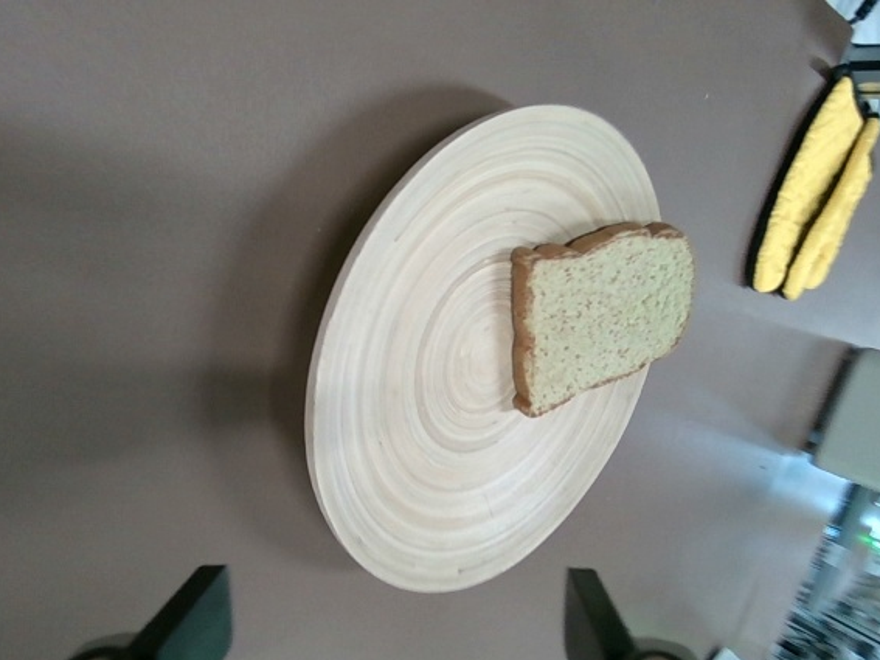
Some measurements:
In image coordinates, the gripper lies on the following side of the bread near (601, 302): left.
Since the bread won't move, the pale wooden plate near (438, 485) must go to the right in the image to meet it.
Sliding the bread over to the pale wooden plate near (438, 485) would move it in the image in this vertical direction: down.
